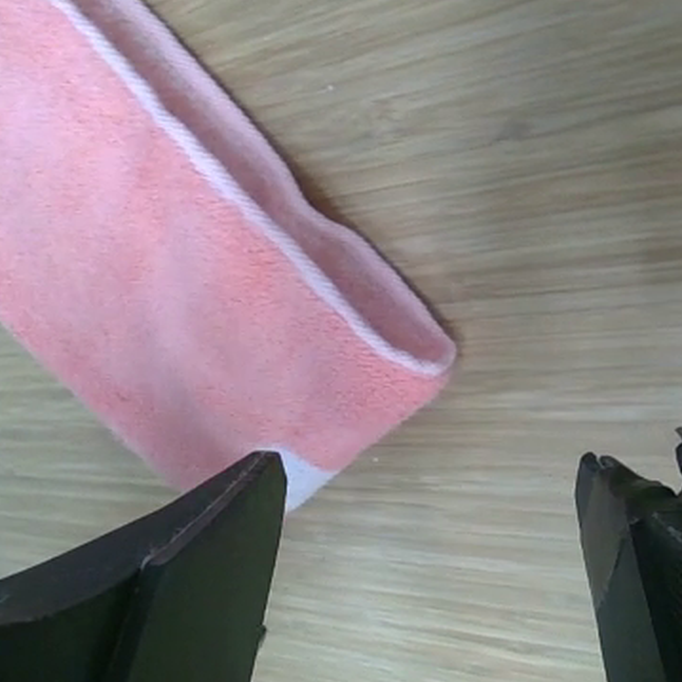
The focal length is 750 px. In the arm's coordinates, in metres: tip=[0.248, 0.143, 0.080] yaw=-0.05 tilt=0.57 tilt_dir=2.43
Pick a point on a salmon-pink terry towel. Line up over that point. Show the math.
Salmon-pink terry towel: at (23, 114)
Going straight down, the gripper lands at: (545, 332)
Gap right in the picture: about -0.160 m
Gap up in the picture: about 0.047 m
Picture right, in the arm's axes = (cos(yaw), sin(yaw)) = (cos(-0.05), sin(-0.05)) = (0.999, -0.050)
Picture up, in the arm's axes = (-sin(yaw), cos(yaw)) = (0.050, 0.999)
Move = gap right * picture right + gap up * picture up = -0.160 * (0.999, -0.050) + 0.047 * (0.050, 0.999) = (-0.157, 0.055) m
New position = tip + move = (0.248, 0.143) + (-0.157, 0.055) = (0.091, 0.198) m
Length of the move = sqrt((-0.157)^2 + 0.055^2) = 0.166 m
Lined up to begin with (within 0.02 m)? 0.166 >= 0.02, so no
